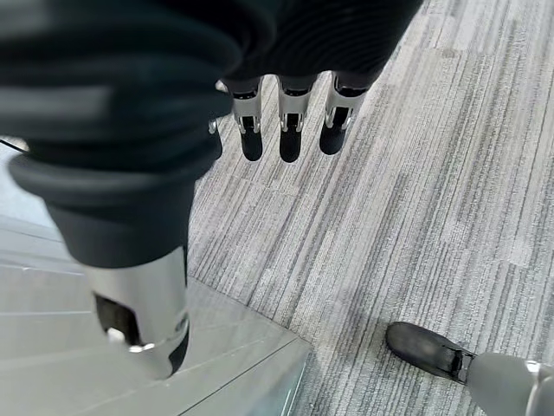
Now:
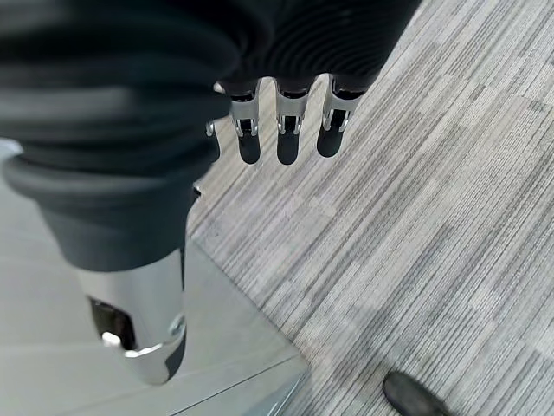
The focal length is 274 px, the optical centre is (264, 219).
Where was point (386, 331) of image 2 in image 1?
[375, 288]
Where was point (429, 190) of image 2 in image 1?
[378, 147]
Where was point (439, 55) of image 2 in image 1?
hidden
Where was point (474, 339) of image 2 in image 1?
[455, 270]
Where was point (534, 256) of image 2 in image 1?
[484, 181]
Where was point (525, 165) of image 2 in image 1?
[453, 106]
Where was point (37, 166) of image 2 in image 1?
on the gripper
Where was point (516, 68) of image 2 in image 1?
[423, 25]
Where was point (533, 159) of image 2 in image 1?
[458, 98]
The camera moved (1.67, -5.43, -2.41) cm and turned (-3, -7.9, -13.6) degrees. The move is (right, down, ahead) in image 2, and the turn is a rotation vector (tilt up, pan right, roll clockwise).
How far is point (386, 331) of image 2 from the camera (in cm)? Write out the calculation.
In image 1: (375, 288)
Lens distortion: small
Without the rotation = (375, 288) rotated by (3, 7.9, 13.6) degrees = (400, 307)
Parallax in y = 307 - 331 = -24 px
Pixels from centre = 307 - 219 = 88 px
Depth = (focal length × move down - pixels from centre × move ahead) / parallax = (274 × (-5.43) - 88 × (-2.41)) / (-24) = (-1487.82 - (-212.08)) / (-24) = -1275.74 / (-24) = 53.2 cm
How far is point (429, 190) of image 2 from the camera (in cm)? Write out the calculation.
In image 1: (378, 147)
Lens distortion: small
Without the rotation = (378, 147) rotated by (3, 7.9, 13.6) degrees = (444, 162)
Parallax in y = 162 - 190 = -28 px
Pixels from centre = 162 - 219 = -57 px
Depth = (focal length × move down - pixels from centre × move ahead) / parallax = (274 × (-5.43) - (-57) × (-2.41)) / (-28) = (-1487.82 - 137.37) / (-28) = -1625.19 / (-28) = 58.0 cm
